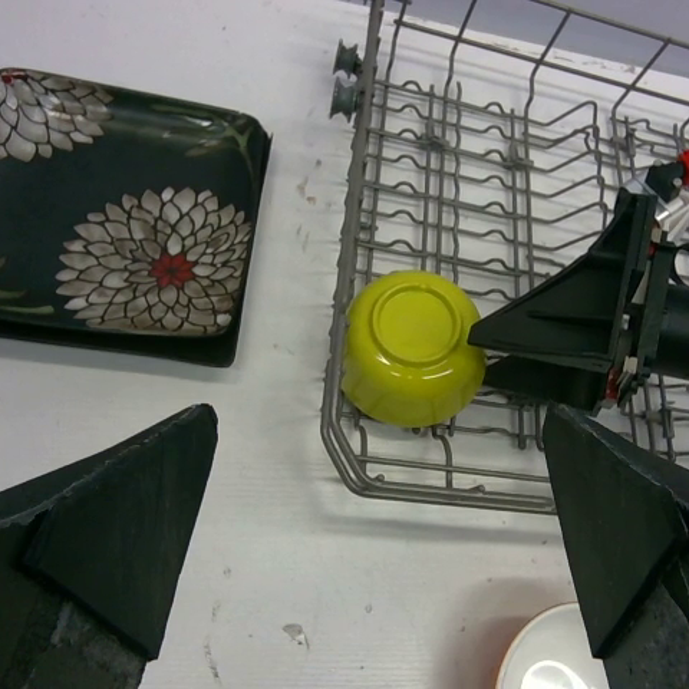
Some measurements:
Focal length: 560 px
Starting at the middle of the photo, does the path to the dish rack at (497, 147) head away from or towards the left border? Answer: away from
Which half, bottom or top, does the flowered plate at (98, 207) occupy after the frame is given a three-quarter turn anticlockwise? Answer: top
